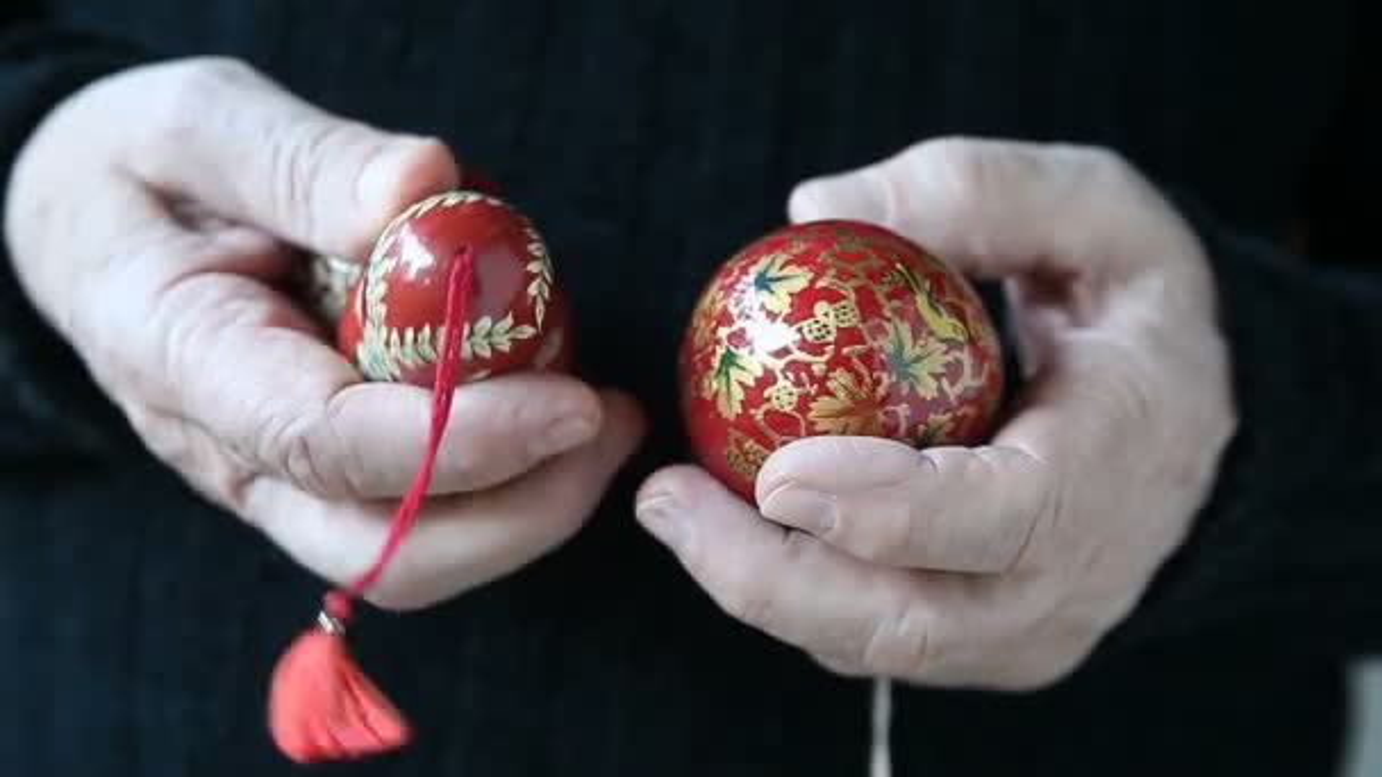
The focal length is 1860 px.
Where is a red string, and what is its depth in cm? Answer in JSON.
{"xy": [435, 435], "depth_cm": 32.8}
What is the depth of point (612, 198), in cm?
41.7
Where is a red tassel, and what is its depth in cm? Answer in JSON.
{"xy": [319, 657], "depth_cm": 35.6}
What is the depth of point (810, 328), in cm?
34.9
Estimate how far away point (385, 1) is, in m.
0.42
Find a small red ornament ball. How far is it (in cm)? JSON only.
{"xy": [835, 348], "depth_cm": 34.8}
